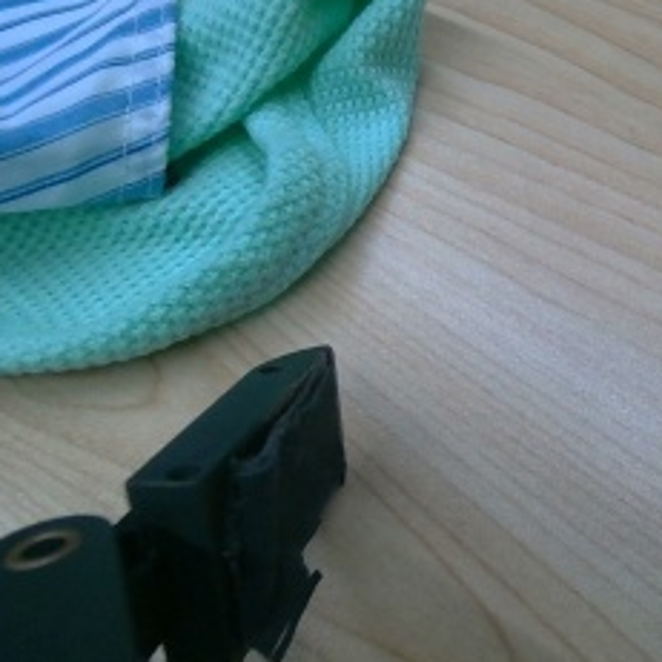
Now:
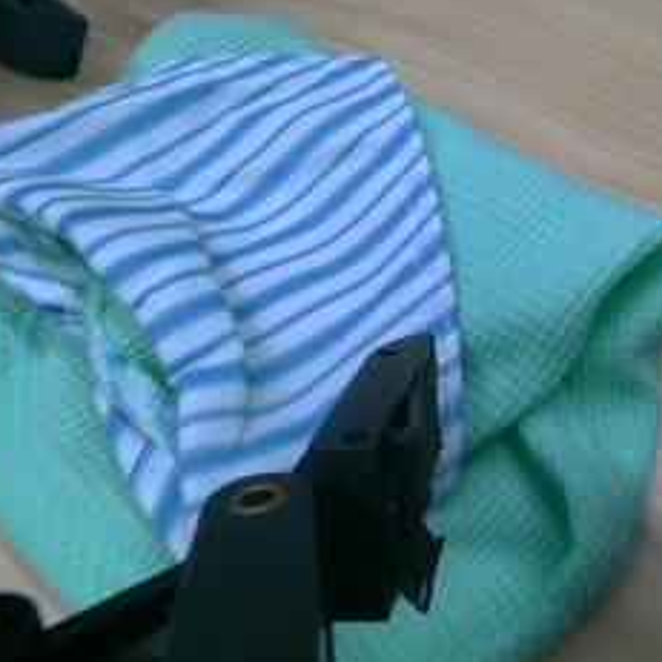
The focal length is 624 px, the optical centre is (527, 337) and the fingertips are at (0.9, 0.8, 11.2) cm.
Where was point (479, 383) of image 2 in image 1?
[197, 79]
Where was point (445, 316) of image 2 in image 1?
[161, 12]
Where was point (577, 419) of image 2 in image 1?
[314, 124]
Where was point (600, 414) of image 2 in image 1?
[342, 124]
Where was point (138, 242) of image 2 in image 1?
out of view
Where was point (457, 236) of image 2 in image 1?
out of view
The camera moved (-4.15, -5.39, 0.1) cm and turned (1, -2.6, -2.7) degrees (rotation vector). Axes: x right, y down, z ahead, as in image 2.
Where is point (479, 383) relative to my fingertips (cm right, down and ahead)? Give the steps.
Same point in image 1: (197, 79)
Lens distortion: small
With the camera's turn undone = (197, 79) rotated by (-1, 2.6, 2.7) degrees = (246, 83)
Shift in y = 83 - 383 = -300 px
Pixels from centre = 83 - 337 = -254 px
Depth = (focal length * move down - pixels from centre * move ahead) / shift = (624 * (-5.39) - (-254) * 0.1) / (-300) = (-3363.36 - (-25.4)) / (-300) = -3337.96 / (-300) = 11.1 cm
Right of the camera = (x - centre x) * depth / focal length = (479 - 527) * 11.1 / 624 = -0.9 cm
Down from the camera = (y - centre y) * depth / focal length = (383 - 337) * 11.1 / 624 = 0.8 cm
From the fingertips = (right, down, depth) - fingertips = (-0.9, 0.8, 11.1) - (0.9, 0.8, 11.2) = (-1.8, 0.0, -0.1) cm
Between the fingers? yes
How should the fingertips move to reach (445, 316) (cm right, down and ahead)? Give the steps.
Same point in image 1: (161, 12)
Lens distortion: small
With the camera's turn undone = (161, 12) rotated by (-1, 2.6, 2.7) degrees = (216, 18)
Shift in y = 18 - 316 = -298 px
Pixels from centre = 18 - 337 = -319 px
Depth = (focal length * move down - pixels from centre * move ahead) / shift = (624 * (-5.39) - (-319) * 0.1) / (-298) = (-3363.36 - (-31.9)) / (-298) = -3331.46 / (-298) = 11.2 cm
Right of the camera = (x - centre x) * depth / focal length = (445 - 527) * 11.2 / 624 = -1.5 cm
Down from the camera = (y - centre y) * depth / focal length = (316 - 337) * 11.2 / 624 = -0.4 cm
From the fingertips = (right, down, depth) - fingertips = (-1.5, -0.4, 11.2) - (0.9, 0.8, 11.2) = (-2.4, -1.2, 0.0) cm
Between the fingers? maybe
